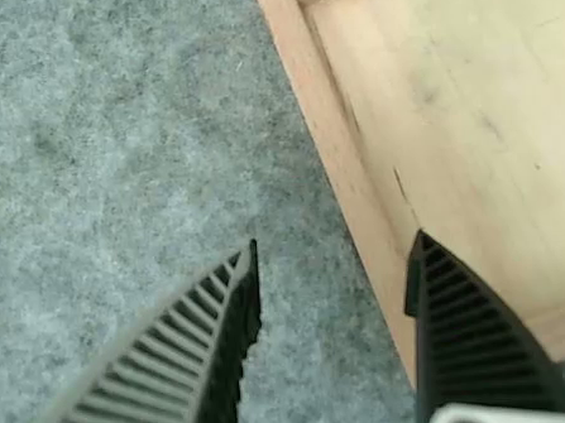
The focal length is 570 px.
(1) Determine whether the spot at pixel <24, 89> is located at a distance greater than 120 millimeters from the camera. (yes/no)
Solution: Yes
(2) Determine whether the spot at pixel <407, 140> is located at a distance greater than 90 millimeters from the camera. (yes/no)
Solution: Yes
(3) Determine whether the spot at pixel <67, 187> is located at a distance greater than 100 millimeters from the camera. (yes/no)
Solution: Yes
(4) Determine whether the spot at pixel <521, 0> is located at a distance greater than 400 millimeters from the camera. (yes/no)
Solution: No
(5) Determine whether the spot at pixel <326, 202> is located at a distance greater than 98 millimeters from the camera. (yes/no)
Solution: Yes
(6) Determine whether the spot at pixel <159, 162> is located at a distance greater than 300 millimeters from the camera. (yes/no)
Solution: No
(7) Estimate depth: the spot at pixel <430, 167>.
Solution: 149 millimeters
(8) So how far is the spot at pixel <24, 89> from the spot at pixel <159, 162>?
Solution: 53 millimeters
